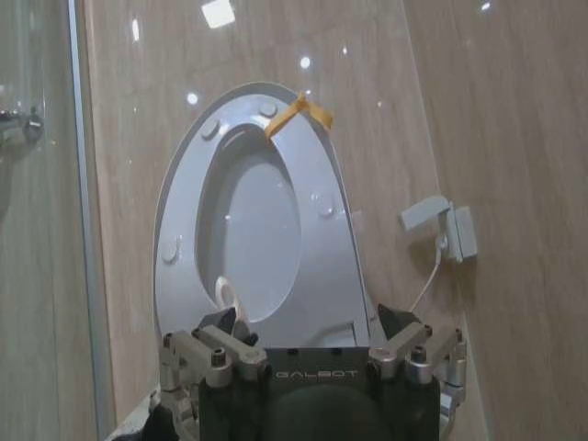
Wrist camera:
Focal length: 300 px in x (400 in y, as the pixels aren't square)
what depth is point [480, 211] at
Somewhere near 24.7 inches.
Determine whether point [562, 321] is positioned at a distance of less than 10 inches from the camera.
No
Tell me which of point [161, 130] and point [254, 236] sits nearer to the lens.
It looks like point [254, 236] is nearer.
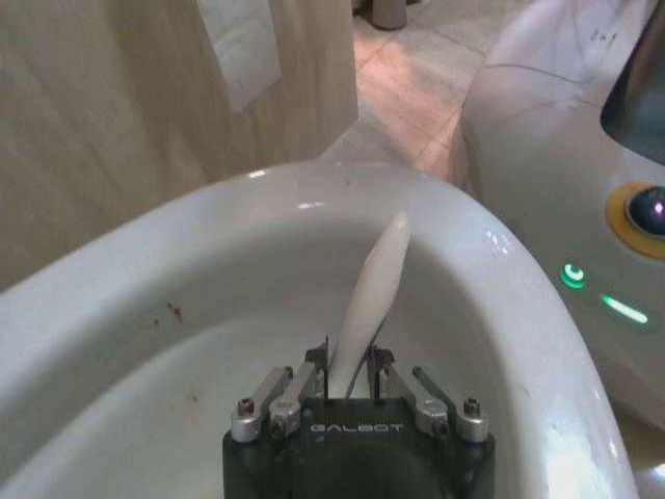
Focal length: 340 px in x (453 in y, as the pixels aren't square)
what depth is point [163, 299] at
Somewhere near 9.5 inches.
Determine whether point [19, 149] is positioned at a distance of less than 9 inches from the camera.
No
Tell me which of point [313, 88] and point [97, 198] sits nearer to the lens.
It looks like point [97, 198] is nearer.
